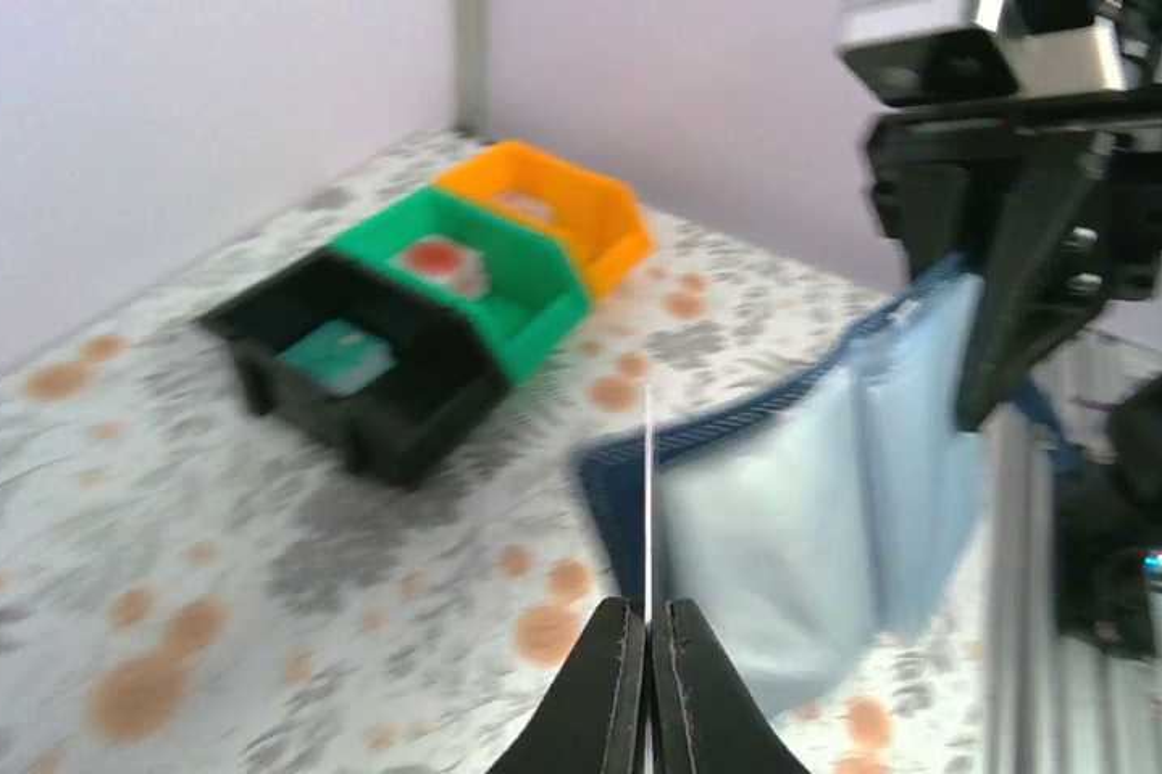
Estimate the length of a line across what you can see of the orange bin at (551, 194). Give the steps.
Physical span ≈ 18.4 cm
Edge pixels: (484, 151), (637, 262)
Apparent span = √((637 − 484)² + (262 − 151)²) = 189 px
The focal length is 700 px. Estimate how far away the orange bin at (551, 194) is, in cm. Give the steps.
Depth = focal length × physical span ÷ apparent span = 700 × 18.4 ÷ 189 = 68.1 cm
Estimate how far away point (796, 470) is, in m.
0.15
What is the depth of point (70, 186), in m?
0.49
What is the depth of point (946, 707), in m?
0.44
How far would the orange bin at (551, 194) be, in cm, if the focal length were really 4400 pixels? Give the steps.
Depth = focal length × physical span ÷ apparent span = 4400 × 18.4 ÷ 189 = 428.4 cm
